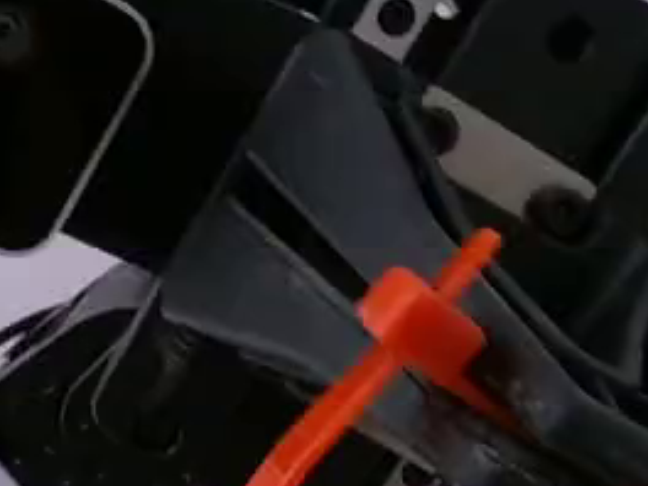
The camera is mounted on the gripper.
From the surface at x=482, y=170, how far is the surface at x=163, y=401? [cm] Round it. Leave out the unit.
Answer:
6
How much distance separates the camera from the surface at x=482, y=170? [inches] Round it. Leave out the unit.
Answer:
6
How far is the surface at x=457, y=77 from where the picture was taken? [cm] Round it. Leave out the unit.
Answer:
15
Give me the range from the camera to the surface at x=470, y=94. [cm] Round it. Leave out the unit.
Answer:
15
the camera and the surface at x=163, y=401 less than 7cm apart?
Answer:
no
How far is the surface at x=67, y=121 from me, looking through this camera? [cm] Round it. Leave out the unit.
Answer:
14
